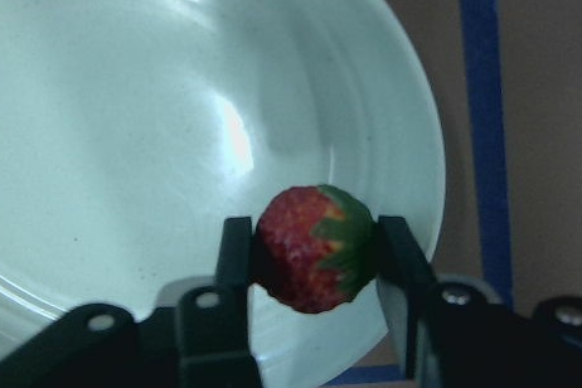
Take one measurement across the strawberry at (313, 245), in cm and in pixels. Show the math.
True size ≈ 3.1 cm
Opposite edges: (313, 187), (313, 313)
Size in pixels = 313 − 187 = 126 px
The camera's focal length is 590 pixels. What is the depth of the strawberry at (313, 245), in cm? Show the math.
Depth = focal length × true size / size in pixels = 590 × 3.1 / 126 = 14.5 cm
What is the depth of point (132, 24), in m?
0.17
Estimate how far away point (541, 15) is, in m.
0.16
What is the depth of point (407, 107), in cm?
15.9
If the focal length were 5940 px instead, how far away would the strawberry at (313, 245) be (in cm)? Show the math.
Depth = focal length × true size / size in pixels = 5940 × 3.1 / 126 = 146.1 cm
